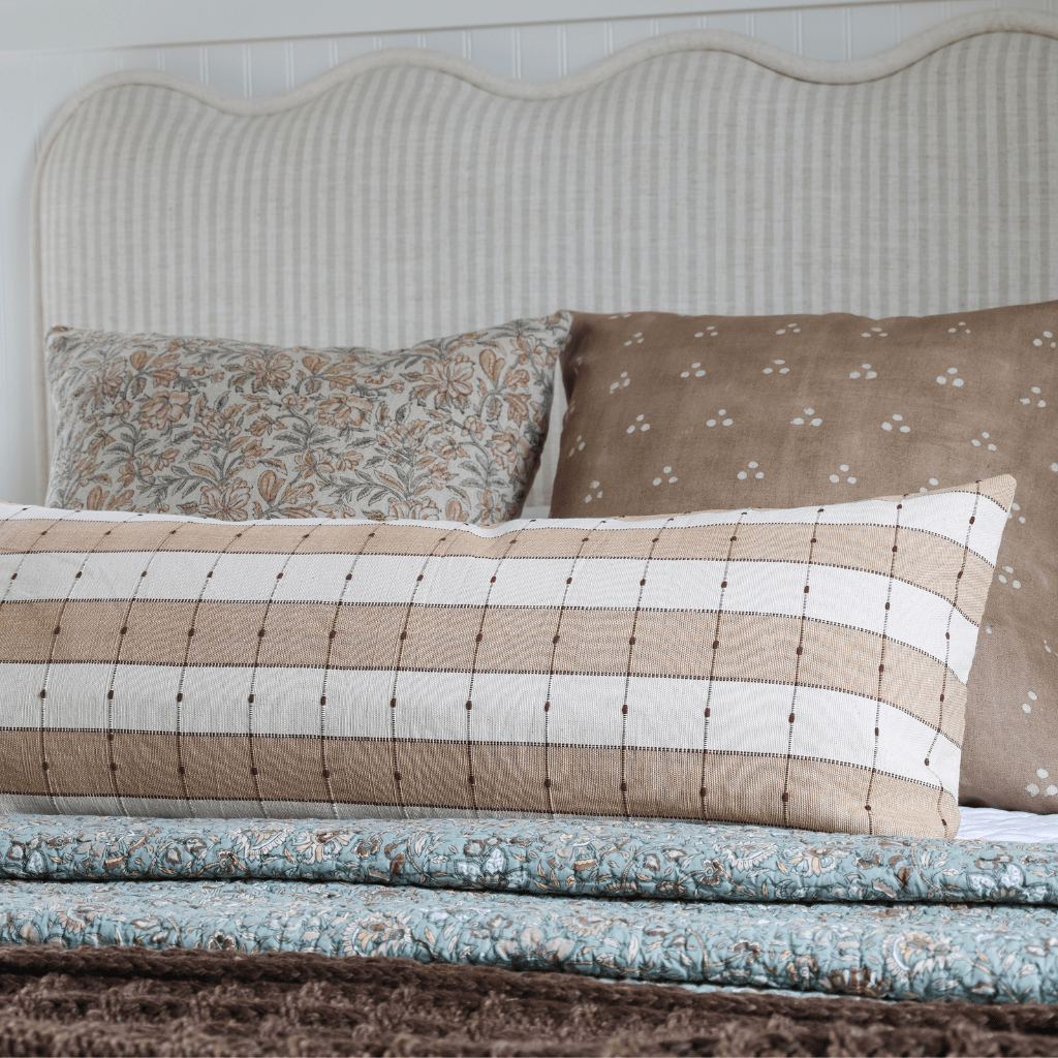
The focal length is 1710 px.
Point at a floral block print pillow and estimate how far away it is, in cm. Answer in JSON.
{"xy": [301, 427], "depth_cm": 176.4}
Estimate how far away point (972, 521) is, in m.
1.430
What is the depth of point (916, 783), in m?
1.365
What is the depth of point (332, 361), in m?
1.828
